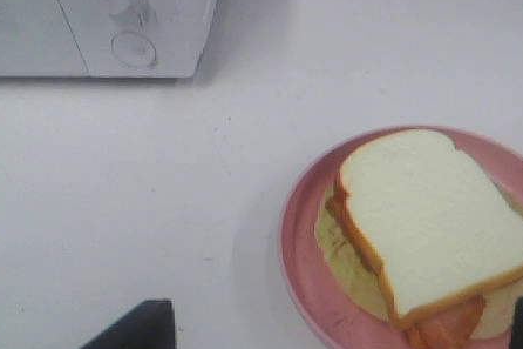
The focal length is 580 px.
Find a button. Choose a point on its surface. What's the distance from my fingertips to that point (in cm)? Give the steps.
Where the fingertips would meet: at (344, 342), depth ≈ 12.0 cm
Button: at (134, 48), depth ≈ 49.6 cm
Forward = object depth − fingertip depth = 49.6 − 12.0 = 37.6 cm
Right of the fingertips ≈ -17.6 cm
Down from the fingertips ≈ -14.9 cm
Straight-line distance = √(forward² + right² + down²) = √(37.6² + (-17.6)² + (-14.9)²) = 44.1 cm
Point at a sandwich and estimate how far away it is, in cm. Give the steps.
Position in the image: (426, 242)
Opposite edges: (365, 309), (489, 177)
Span in the image = √((489 − 365)² + (309 − 177)²) = 181 px
Actual span ≈ 12.2 cm
Depth = focal length × actual span / span in the image = 580 × 12.2 / 181 = 39.1 cm
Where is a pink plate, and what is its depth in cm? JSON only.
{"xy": [362, 339], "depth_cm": 37.4}
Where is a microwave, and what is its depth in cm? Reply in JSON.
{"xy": [68, 1], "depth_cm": 46.2}
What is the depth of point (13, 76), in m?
0.544
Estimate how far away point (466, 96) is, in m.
0.535
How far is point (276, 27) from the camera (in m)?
0.599
